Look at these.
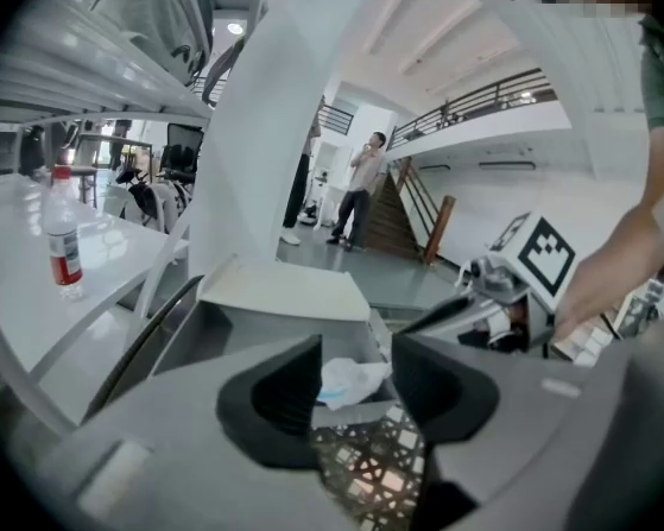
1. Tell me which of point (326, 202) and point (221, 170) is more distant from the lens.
point (326, 202)
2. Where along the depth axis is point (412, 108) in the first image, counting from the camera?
3.9 m
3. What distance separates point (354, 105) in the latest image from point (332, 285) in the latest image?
6.1 m
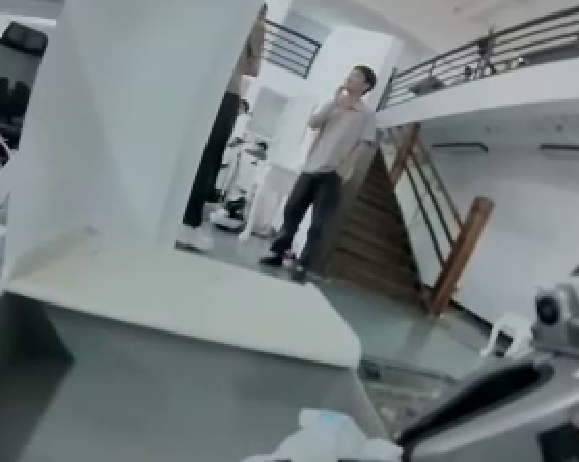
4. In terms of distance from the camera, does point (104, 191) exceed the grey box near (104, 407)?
yep
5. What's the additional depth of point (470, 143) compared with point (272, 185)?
1.3 m
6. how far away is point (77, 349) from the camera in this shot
0.2 m
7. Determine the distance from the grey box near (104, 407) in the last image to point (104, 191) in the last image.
0.3 m
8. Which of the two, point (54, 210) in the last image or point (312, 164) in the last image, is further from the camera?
point (312, 164) in the last image
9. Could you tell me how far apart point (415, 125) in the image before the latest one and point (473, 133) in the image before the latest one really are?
2.4 m
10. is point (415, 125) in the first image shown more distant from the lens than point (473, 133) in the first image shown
yep
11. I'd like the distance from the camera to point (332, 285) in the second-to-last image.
0.3 m
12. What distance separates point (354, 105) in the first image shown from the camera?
4.1 m
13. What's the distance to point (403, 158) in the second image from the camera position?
4.3 m
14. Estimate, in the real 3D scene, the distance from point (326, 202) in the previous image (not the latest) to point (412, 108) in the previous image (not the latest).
4.7 m
